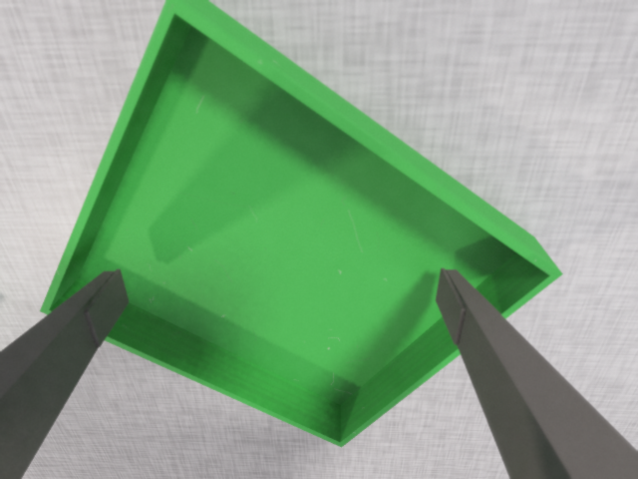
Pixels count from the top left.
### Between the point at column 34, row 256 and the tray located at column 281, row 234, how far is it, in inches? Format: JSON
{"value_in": 3.5}

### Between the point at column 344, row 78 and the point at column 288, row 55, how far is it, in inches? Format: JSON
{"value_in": 0.6}

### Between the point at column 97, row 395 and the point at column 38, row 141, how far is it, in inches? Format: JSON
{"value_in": 4.6}

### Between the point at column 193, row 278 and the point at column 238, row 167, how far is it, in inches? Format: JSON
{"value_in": 1.8}

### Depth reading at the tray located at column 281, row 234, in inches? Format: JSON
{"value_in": 5.2}

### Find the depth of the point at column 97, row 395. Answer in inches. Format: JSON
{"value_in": 7.2}

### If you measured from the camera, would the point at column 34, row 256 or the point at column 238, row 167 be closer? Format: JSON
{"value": "point at column 238, row 167"}

